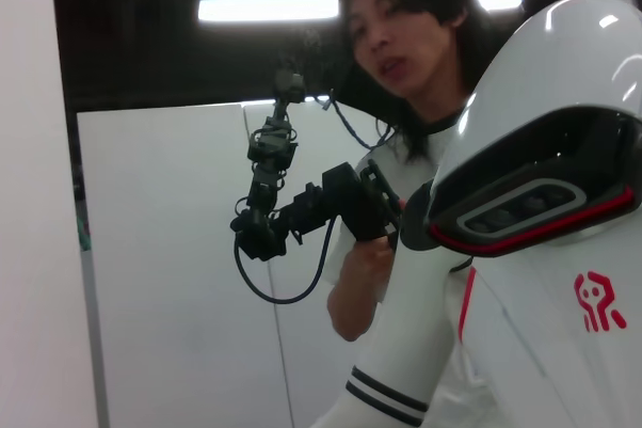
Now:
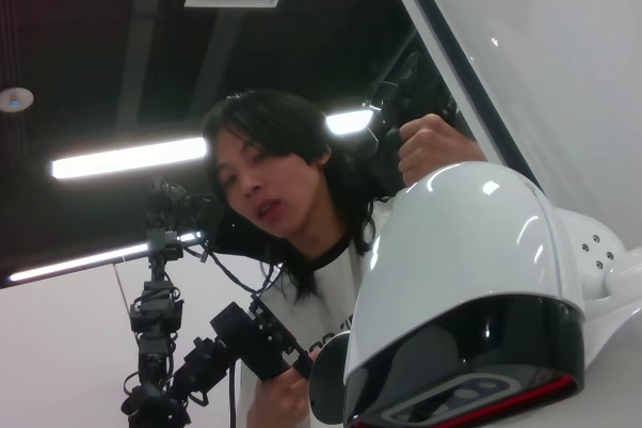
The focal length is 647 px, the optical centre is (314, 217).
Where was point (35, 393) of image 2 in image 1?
[162, 204]
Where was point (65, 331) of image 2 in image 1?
[194, 156]
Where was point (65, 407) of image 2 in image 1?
[186, 221]
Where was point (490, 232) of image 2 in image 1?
[593, 57]
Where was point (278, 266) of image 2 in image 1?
[394, 127]
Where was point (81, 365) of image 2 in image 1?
[203, 189]
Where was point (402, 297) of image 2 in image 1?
[498, 114]
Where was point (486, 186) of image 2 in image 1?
[604, 19]
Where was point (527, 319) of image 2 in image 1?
[604, 134]
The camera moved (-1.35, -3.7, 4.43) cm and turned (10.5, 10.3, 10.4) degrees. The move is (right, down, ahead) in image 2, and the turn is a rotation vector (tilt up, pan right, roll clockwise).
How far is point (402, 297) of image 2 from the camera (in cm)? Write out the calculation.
Match in image 1: (498, 114)
Lens distortion: small
With the camera's turn undone = (498, 114) rotated by (-10.5, -10.3, -10.4) degrees = (366, 215)
Disparity in y = 215 − 297 = -82 px
Pixels from centre = 215 − 217 = -2 px
Depth = (focal length × move down − pixels from centre × move ahead) ÷ disparity = (647 × (-3.7) − (-2) × 4.43) ÷ (-82) = (-2393.9 − (-8.86)) ÷ (-82) = -2385.04 ÷ (-82) = 29.1 cm
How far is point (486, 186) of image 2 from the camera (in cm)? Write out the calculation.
Match in image 1: (604, 19)
Lens distortion: small
With the camera's turn undone = (604, 19) rotated by (-10.5, -10.3, -10.4) degrees = (439, 116)
Disparity in y = 116 − 186 = -70 px
Pixels from centre = 116 − 217 = -101 px
Depth = (focal length × move down − pixels from centre × move ahead) ÷ disparity = (647 × (-3.7) − (-101) × 4.43) ÷ (-70) = (-2393.9 − (-447.43)) ÷ (-70) = -1946.47 ÷ (-70) = 27.8 cm
